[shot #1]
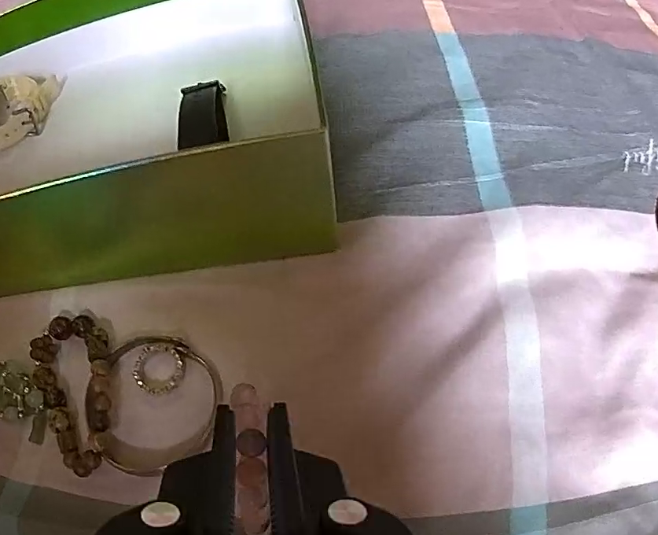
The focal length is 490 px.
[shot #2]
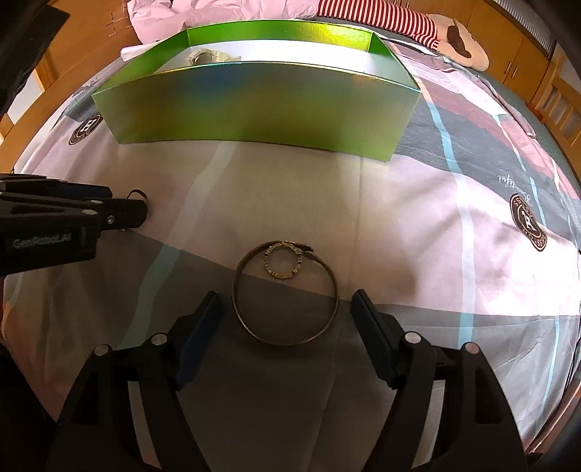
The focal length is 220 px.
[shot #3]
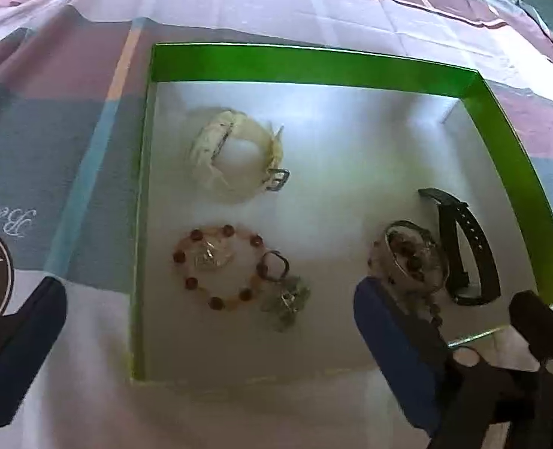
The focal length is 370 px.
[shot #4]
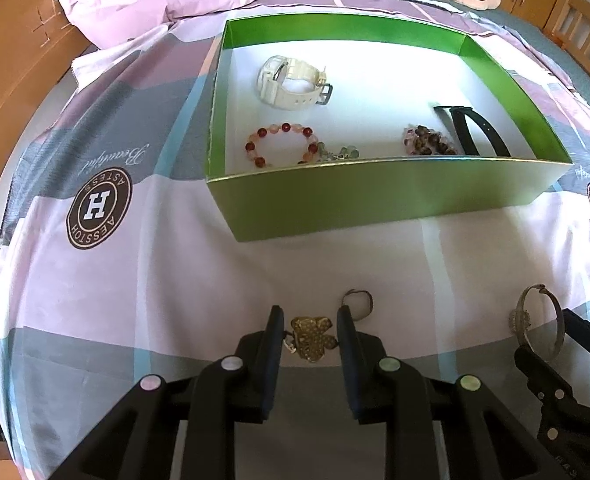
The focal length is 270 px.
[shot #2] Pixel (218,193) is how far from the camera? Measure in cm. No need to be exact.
about 15 cm

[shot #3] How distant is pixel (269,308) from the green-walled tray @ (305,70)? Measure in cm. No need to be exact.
about 17 cm

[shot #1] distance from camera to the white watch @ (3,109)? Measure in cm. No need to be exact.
about 28 cm

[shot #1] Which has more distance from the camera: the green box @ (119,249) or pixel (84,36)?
pixel (84,36)

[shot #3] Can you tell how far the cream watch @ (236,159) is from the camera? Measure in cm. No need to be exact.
about 27 cm

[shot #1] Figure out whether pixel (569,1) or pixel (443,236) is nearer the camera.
pixel (443,236)

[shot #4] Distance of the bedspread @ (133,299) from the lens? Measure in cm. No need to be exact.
about 16 cm

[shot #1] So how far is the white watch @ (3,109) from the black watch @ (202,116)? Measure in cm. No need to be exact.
about 20 cm

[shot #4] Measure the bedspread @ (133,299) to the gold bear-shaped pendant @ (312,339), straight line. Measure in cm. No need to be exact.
about 13 cm

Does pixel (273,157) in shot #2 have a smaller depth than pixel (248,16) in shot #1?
yes

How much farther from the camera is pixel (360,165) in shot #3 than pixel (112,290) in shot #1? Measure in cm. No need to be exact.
8 cm

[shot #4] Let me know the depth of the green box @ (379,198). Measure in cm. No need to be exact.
about 15 cm

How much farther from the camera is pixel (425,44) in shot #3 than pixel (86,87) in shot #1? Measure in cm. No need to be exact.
10 cm

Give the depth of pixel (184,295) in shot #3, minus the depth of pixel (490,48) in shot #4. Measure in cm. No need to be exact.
-12 cm

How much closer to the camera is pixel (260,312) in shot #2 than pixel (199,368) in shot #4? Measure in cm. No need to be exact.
3 cm

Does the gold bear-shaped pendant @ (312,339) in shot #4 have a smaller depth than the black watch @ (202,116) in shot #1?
yes

